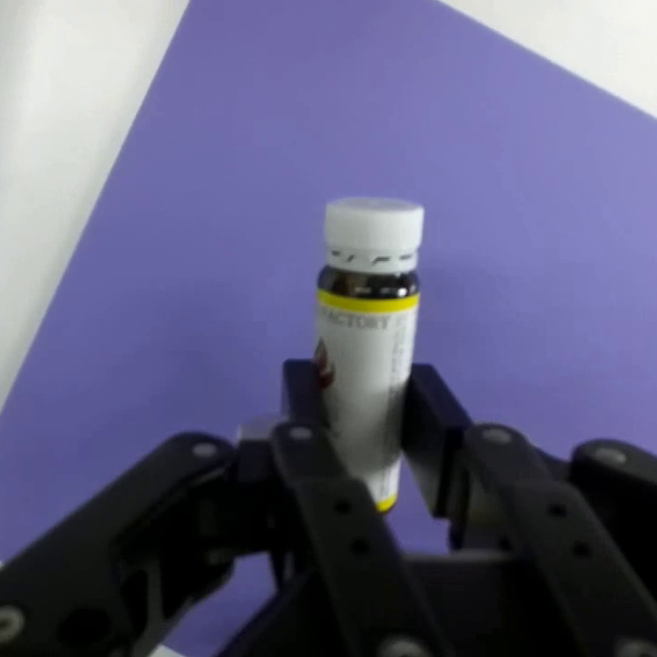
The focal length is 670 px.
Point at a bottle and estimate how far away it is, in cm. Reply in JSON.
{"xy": [370, 338], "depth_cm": 15.1}
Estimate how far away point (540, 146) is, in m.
0.22
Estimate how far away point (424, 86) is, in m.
0.22
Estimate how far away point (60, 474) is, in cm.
26.0
